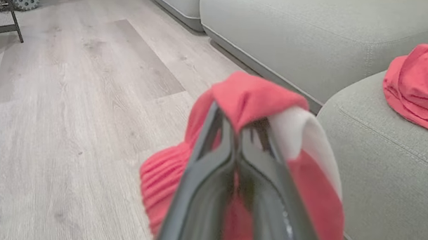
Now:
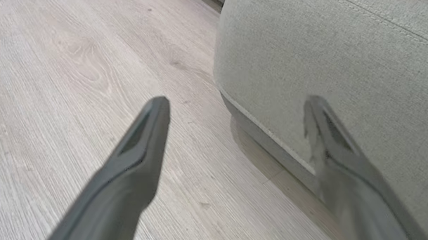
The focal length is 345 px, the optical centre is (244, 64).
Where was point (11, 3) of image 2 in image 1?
[156, 120]
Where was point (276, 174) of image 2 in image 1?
out of view
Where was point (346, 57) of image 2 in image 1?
[395, 186]
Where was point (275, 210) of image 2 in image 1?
out of view
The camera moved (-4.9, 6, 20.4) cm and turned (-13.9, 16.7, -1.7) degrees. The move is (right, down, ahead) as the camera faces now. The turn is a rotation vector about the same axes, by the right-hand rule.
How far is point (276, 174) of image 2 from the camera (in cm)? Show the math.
Match in image 1: out of view, so can't triangulate
Estimated depth ≈ 59.0 cm
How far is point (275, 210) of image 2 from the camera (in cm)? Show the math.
Match in image 1: out of view, so can't triangulate
Estimated depth ≈ 53.8 cm
